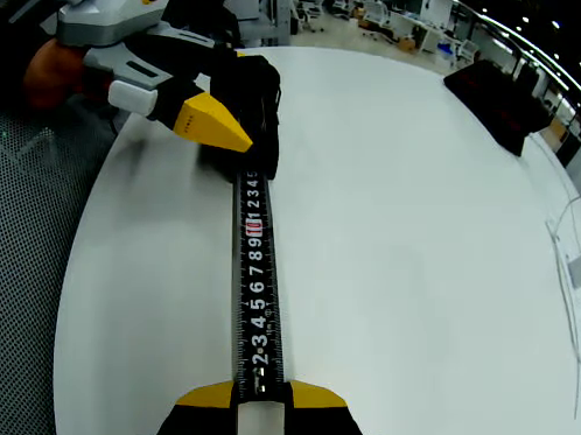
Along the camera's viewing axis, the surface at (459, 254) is 0.162 metres out.
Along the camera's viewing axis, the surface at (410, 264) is 0.155 metres out.
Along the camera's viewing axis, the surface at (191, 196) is 0.176 metres out.
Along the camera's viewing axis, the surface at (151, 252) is 0.150 metres out.
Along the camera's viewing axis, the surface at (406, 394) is 0.109 metres out.
